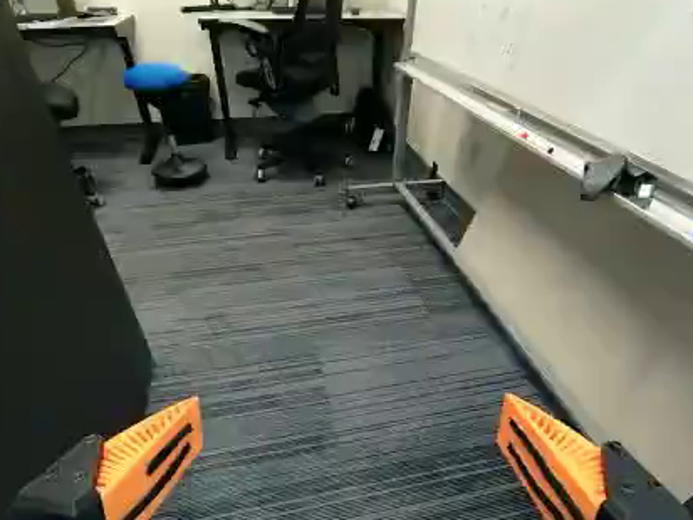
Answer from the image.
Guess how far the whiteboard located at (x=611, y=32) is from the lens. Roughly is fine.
35in

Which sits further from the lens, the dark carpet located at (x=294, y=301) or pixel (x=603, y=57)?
The dark carpet located at (x=294, y=301)

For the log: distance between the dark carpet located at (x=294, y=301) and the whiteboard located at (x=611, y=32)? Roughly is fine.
46in

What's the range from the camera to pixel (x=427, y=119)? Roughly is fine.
97in

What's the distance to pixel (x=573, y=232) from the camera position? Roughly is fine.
45in

